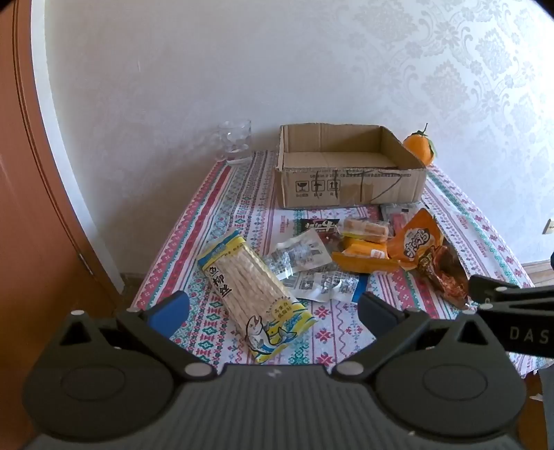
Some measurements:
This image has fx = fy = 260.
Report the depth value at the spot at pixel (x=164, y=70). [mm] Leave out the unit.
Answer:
512
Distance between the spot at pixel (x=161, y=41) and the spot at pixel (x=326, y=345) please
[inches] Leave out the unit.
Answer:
27.9
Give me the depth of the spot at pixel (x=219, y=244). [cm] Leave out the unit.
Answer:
33.6
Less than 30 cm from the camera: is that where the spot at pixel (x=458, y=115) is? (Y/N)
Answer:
N
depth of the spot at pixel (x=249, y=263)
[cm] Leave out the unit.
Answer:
29.5
